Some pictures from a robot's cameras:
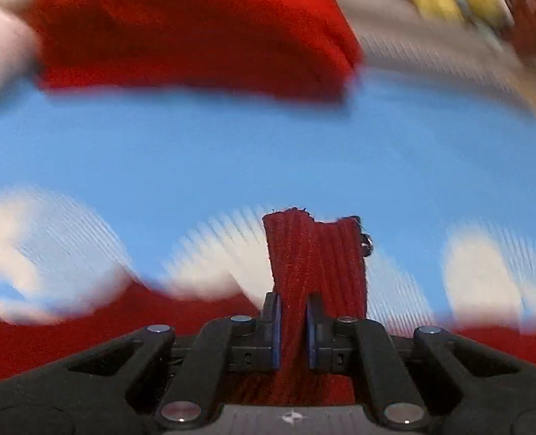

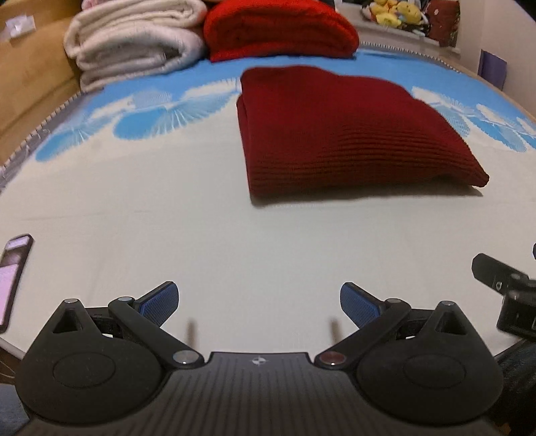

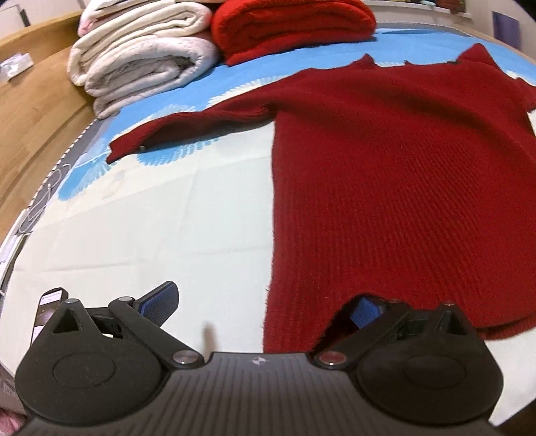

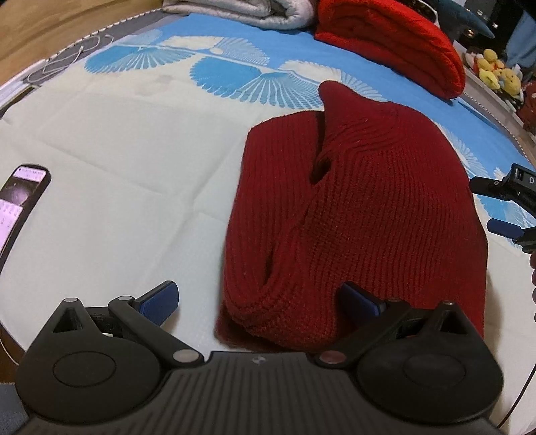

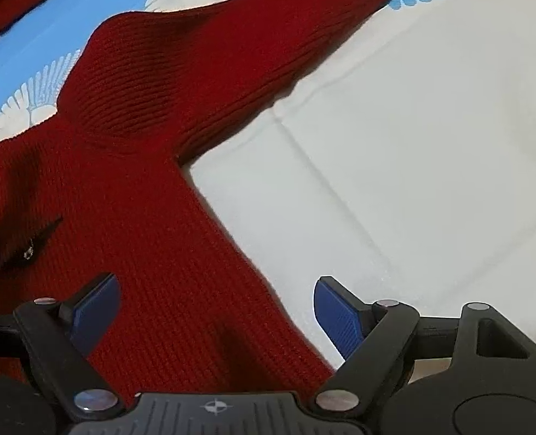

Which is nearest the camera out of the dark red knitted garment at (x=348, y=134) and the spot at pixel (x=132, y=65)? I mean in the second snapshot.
the dark red knitted garment at (x=348, y=134)
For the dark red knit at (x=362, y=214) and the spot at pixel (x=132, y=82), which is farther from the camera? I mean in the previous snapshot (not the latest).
the spot at pixel (x=132, y=82)
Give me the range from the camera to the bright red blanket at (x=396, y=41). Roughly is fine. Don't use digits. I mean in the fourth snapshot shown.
twenty-two inches
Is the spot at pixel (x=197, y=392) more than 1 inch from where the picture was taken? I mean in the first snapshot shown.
yes
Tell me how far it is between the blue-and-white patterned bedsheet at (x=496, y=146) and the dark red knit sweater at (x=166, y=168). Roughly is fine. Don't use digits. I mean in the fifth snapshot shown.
nine inches
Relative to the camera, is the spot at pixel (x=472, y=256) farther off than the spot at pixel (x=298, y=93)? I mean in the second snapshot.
no
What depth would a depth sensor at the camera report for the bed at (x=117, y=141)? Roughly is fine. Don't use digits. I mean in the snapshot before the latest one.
ten inches
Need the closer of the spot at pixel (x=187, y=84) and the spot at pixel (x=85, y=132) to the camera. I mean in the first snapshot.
the spot at pixel (x=85, y=132)
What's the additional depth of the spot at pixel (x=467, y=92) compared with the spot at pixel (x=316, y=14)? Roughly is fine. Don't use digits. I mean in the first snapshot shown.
seventeen inches
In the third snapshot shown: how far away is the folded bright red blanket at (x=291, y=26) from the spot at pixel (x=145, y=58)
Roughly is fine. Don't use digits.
twenty inches
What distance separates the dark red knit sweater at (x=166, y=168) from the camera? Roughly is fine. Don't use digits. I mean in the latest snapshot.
twelve inches
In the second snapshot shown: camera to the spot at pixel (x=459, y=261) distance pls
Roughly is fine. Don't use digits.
eight inches
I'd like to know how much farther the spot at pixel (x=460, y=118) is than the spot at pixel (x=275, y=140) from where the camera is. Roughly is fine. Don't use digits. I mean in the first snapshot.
nine inches
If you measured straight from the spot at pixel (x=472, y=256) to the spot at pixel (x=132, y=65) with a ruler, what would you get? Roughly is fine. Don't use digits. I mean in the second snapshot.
forty-four inches
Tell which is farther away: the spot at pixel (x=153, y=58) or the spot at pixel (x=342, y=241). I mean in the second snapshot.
the spot at pixel (x=153, y=58)
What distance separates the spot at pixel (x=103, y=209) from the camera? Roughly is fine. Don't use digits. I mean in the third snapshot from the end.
fifteen inches
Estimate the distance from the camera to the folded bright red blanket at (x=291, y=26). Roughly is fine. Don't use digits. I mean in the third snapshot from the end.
twenty-six inches
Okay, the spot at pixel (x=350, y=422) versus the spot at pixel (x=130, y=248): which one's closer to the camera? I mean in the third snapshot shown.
the spot at pixel (x=350, y=422)
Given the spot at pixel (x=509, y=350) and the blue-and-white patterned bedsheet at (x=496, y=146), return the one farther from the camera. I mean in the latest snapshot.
the blue-and-white patterned bedsheet at (x=496, y=146)
